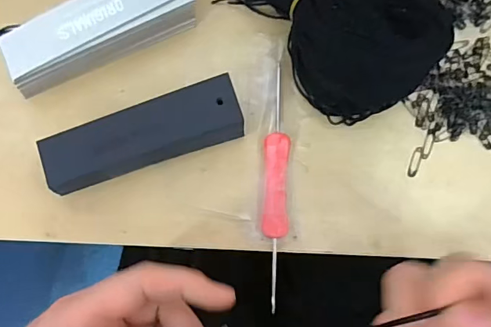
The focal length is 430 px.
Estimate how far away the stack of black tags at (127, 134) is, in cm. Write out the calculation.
Endpoints: (43, 169), (239, 103)
True span ~ 13.1 cm
Apparent span = sqrt((239 - 43)**2 + (169 - 103)**2) = 207 px
Depth = focal length * true span / apparent span = 430 * 13.1 / 207 = 27.2 cm
